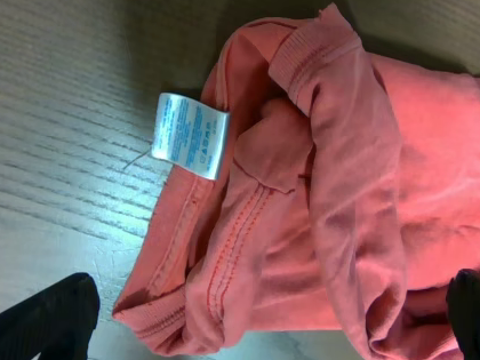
Operator: How much more forward travel do the fingers need to be level with the white label? Tell me briefly.
Robot: 8.3 centimeters or so.
Operator: Give the horizontal offset in the image from the fingertips to the white label. Answer in a sentence.
Robot: My estimate is 3.6 centimeters left.
